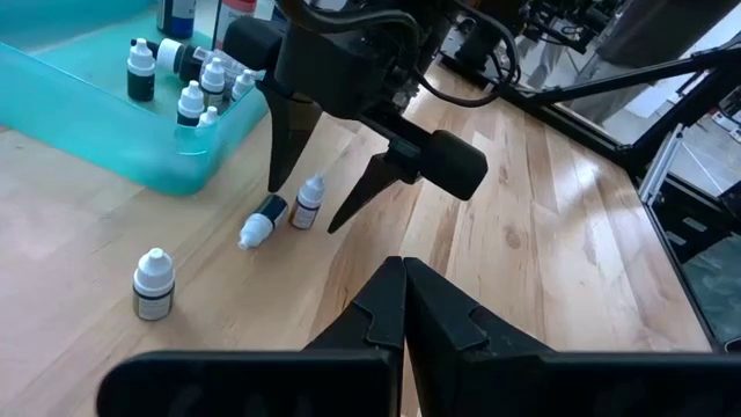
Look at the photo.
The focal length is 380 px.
Along its own axes, the gripper should go toward the tray at 104,127 by 17.7 centimeters to the left and 2.6 centimeters up.
From the viewpoint of this photo, the tray at 104,127 is 22.9 centimeters away.
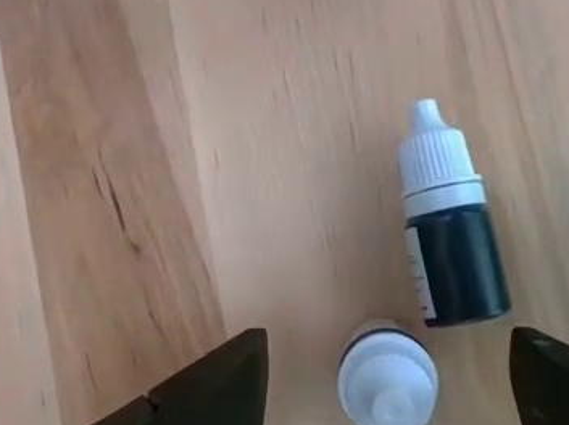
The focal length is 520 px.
Along its own axes, the gripper should go toward the dark bottle at 455,243 by 1.2 centimeters to the right and 2.2 centimeters up.
From the viewpoint of this photo, the dark bottle at 455,243 is 10.4 centimeters away.
